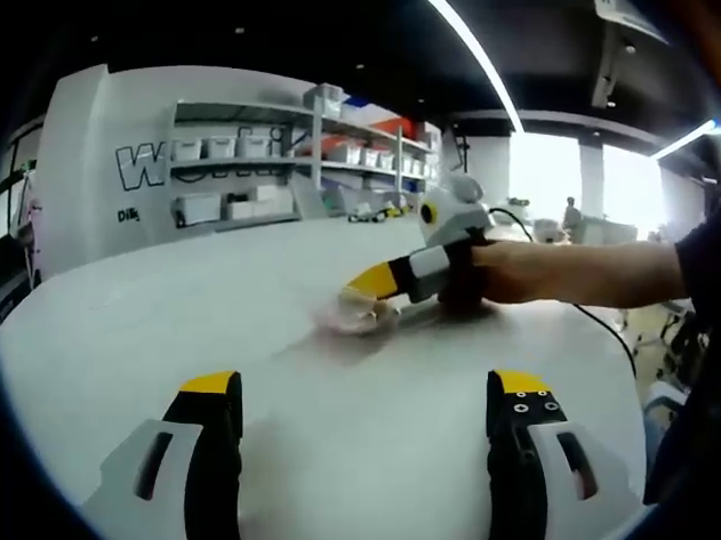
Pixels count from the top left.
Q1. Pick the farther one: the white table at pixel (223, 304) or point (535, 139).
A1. It would be point (535, 139).

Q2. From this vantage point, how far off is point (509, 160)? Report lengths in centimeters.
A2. Close to 409.8 cm.

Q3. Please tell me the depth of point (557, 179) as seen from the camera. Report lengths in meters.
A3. Around 3.461 m.

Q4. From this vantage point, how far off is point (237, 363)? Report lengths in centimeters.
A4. It's roughly 18.6 cm from the lens.

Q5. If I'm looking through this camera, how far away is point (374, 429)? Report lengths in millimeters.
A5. Its depth is about 130 mm.

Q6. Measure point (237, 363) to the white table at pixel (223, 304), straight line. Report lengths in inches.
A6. Best guess: 5.7 in.

